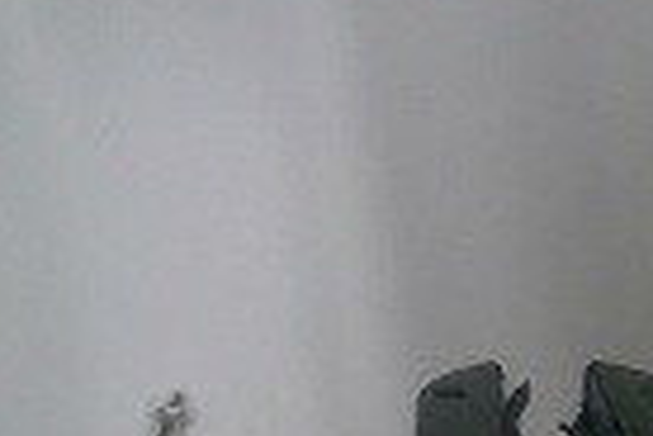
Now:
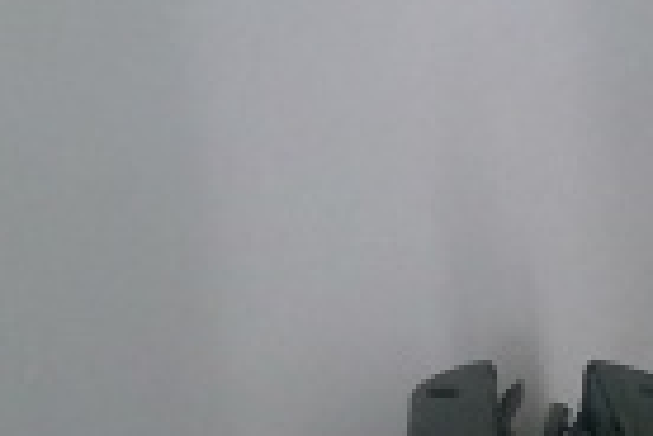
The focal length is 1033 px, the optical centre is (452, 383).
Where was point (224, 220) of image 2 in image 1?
[39, 341]
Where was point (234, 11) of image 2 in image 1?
[39, 257]
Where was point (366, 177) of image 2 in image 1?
[99, 319]
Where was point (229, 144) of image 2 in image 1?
[40, 310]
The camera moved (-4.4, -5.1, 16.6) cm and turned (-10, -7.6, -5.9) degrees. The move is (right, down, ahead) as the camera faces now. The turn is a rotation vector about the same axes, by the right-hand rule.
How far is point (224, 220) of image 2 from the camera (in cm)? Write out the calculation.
In image 1: (39, 341)
Lens distortion: small
Without the rotation = (39, 341) rotated by (10, 7.6, 5.9) degrees = (198, 128)
Disparity in y = 128 − 220 = -92 px
Pixels from centre = 128 − 383 = -255 px
Depth = (focal length × move down − pixels from centre × move ahead) / disparity = (1033 × (-5.1) − (-255) × 16.6) / (-92) = (-5268.3 − (-4233)) / (-92) = -1035.3 / (-92) = 11.3 cm
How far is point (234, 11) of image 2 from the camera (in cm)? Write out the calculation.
In image 1: (39, 257)
Lens distortion: small
Without the rotation = (39, 257) rotated by (10, 7.6, 5.9) degrees = (202, 42)
Disparity in x = 202 − 234 = -32 px
Pixels from centre = 202 − 452 = -250 px
Depth = (focal length × move right − pixels from centre × move ahead) / disparity = (1033 × (-4.4) − (-250) × 16.6) / (-32) = (-4545.2 − (-4150)) / (-32) = -395.2 / (-32) = 12.3 cm
